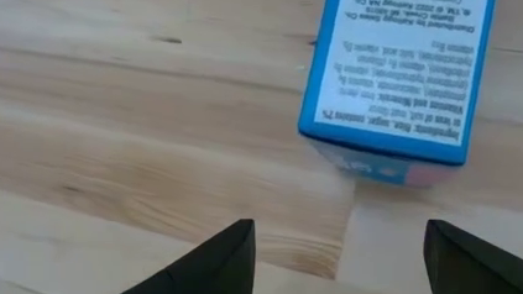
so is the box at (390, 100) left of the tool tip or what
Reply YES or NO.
NO
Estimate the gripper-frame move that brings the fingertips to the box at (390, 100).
0.5 inches right / 1.4 inches up / 0.3 inches forward
